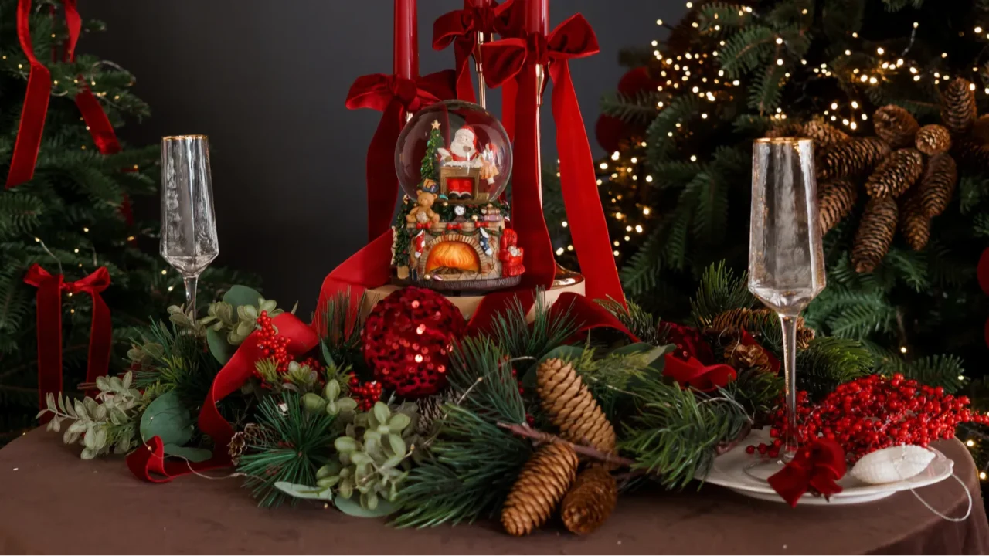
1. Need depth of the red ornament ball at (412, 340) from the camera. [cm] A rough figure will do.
108
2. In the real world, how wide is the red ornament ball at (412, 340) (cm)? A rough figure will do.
8
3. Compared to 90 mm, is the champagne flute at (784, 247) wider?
Nope
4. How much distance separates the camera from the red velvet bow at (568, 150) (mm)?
1355
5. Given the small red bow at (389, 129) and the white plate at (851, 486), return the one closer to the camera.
white plate
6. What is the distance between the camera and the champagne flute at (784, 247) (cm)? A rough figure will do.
103
